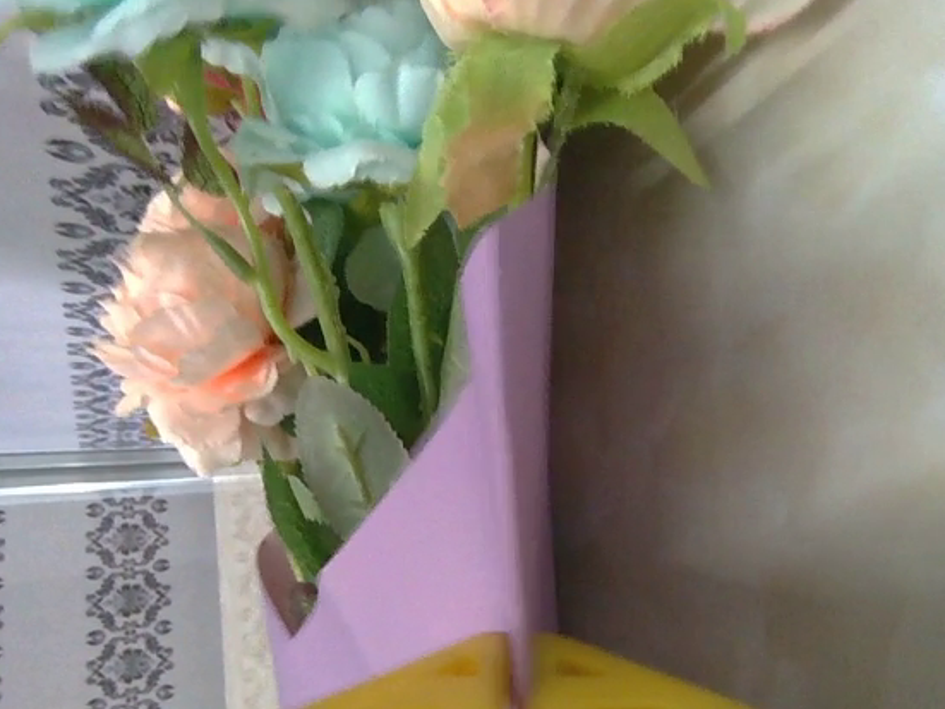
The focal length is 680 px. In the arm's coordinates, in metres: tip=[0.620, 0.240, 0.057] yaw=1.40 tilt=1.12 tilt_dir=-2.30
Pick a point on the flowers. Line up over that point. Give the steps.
Flowers: at (186, 361)
Where the gripper would land: (709, 627)
Error right in the picture ≈ -0.108 m
Error up in the picture ≈ 0.052 m
Picture right, in the arm's axes = (cos(yaw), sin(yaw)) = (cos(1.40), sin(1.40)) = (0.170, 0.985)
Picture up, in the arm's axes = (-sin(yaw), cos(yaw)) = (-0.985, 0.170)
Move = error right · picture right + error up · picture up = -0.108 · (0.170, 0.985) + 0.052 · (-0.985, 0.170) = (-0.070, -0.098) m
New position = tip + move = (0.620, 0.240) + (-0.070, -0.098) = (0.550, 0.142) m
Distance to move = √((-0.070)² + (-0.098)²) = 0.120 m
Lined up before moving (within 0.02 m)? 0.120 ≥ 0.02, so no
